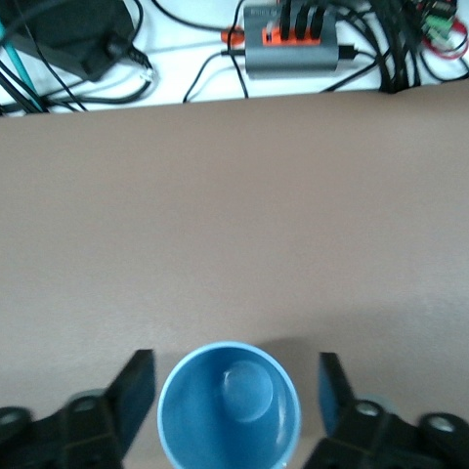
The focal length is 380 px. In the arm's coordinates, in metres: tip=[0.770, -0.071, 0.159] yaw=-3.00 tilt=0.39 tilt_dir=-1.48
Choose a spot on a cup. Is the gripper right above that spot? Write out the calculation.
Cup: pixel (230, 405)
Where the gripper would land: (244, 369)
Gap right in the image ≈ -0.012 m
Gap up in the image ≈ -0.027 m
Image right, in the arm's axes = (cos(yaw), sin(yaw)) = (cos(-3.00), sin(-3.00)) = (-0.990, -0.141)
Image up, in the arm's axes = (-sin(yaw), cos(yaw)) = (0.141, -0.990)
Move = gap right × image right + gap up × image up = -0.012 × (-0.990, -0.141) + (-0.027) × (0.141, -0.990) = (0.008, 0.028) m
Goal = tip + move = (0.770, -0.071) + (0.008, 0.028) = (0.778, -0.043) m
Length of the move = √(0.008² + 0.028²) = 0.029 m
Lined up (within 0.02 m)? 0.029 ≥ 0.02, so no
